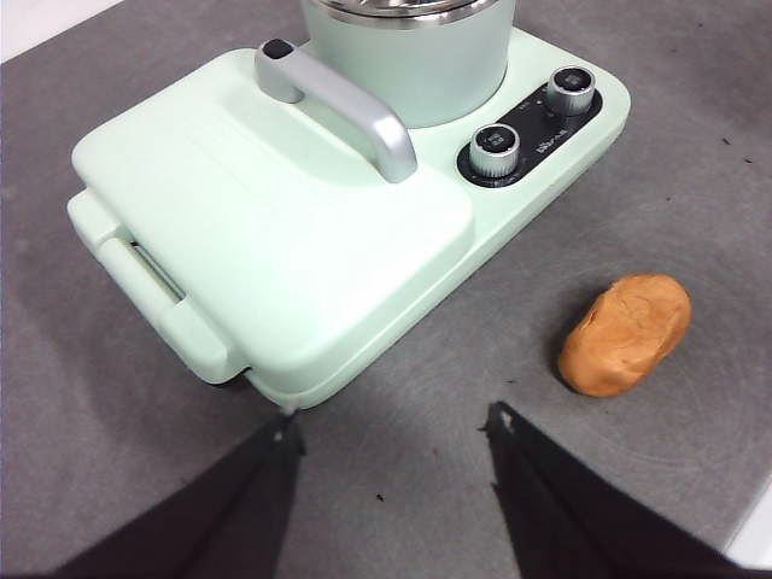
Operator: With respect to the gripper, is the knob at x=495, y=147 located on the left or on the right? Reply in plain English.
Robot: Aligning the TCP with the knob at x=495, y=147 requires a shift to the right.
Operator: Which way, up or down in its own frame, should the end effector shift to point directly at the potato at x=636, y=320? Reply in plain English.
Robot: In the gripper's frame, the vertical direction toward the potato at x=636, y=320 is down.
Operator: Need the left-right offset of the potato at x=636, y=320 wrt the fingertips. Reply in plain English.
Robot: Centering the tool tip on the potato at x=636, y=320 calls for a sideways translation of 14.2 cm to the right.
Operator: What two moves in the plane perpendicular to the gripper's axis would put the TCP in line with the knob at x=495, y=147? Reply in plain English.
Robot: Aligning the claw with the knob at x=495, y=147 in the tool frame takes 6.6 cm to the right and 3.1 cm up.
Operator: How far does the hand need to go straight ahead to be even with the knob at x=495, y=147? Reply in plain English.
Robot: To be level with the knob at x=495, y=147, the gripper must still advance 27.5 cm.
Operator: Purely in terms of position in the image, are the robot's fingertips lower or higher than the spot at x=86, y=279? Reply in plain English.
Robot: The robot's fingertips are lower in the image.
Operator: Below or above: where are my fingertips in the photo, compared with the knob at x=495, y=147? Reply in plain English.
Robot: The fingertips appear below the knob at x=495, y=147 in the photo.
